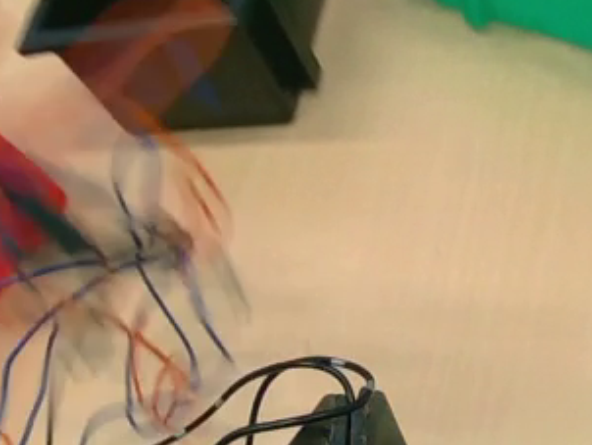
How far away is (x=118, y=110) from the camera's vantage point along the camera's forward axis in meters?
0.42

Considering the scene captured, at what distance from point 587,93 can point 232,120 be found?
0.575 feet

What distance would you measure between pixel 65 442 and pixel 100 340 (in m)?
0.05

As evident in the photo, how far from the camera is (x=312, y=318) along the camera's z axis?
337 mm

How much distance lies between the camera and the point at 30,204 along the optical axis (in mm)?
398

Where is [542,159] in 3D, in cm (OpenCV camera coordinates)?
(10.8, -2.8, 33.6)

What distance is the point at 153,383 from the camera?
0.35 m

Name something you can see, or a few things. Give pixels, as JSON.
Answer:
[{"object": "thin black wire", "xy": [265, 385]}]

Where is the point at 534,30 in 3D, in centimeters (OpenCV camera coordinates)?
(11.5, -9.2, 37.4)

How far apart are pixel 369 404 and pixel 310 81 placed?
28.8cm

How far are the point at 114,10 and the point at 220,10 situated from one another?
11.6 centimetres

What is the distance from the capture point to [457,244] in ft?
1.08

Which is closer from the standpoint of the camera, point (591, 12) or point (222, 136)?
point (591, 12)

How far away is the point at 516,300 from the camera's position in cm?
30.5

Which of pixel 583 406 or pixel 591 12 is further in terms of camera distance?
pixel 591 12

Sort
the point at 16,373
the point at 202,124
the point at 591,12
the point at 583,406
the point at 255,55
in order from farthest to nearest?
the point at 202,124 → the point at 16,373 → the point at 255,55 → the point at 591,12 → the point at 583,406

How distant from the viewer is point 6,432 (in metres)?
0.37

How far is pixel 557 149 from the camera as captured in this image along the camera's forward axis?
0.34 metres
